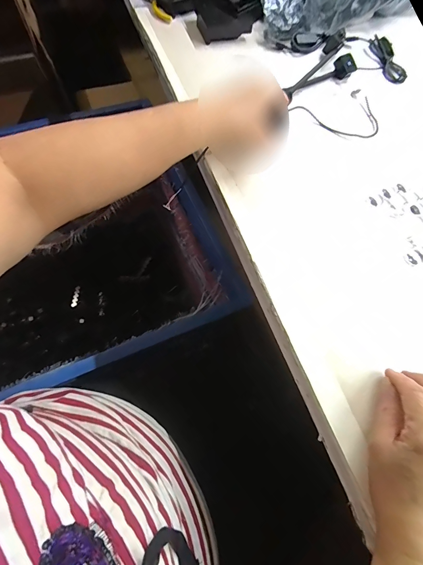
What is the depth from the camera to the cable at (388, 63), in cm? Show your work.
Edge pixels: (374, 36), (400, 83)
Physical size across the view ≈ 9.1 cm
Size in pixels = sqrt((400 - 374)^2 + (83 - 36)^2) = 54 px
Focal length ≈ 310 px
Depth = focal length * physical size / size in pixels = 310 * 9.1 / 54 = 52.2 cm
